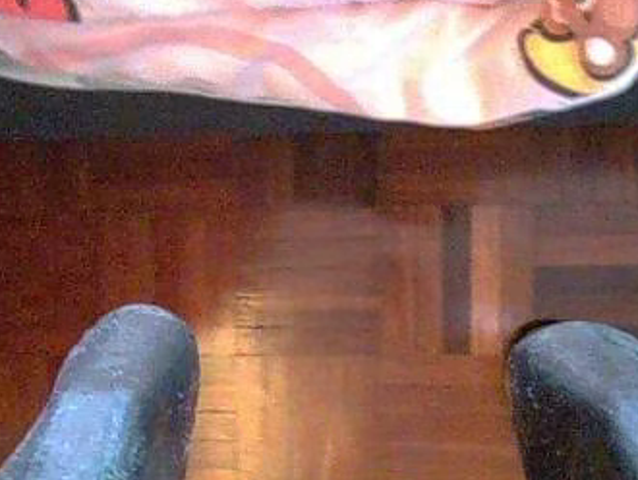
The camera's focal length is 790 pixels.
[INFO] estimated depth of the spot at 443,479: 69.1 centimetres
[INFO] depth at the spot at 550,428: 8.8 centimetres
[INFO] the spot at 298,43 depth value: 32.1 centimetres
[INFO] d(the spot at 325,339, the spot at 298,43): 41.9 centimetres
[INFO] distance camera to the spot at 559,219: 69.1 centimetres
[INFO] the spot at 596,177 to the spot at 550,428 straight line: 64.3 centimetres
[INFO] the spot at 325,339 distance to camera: 70.3 centimetres
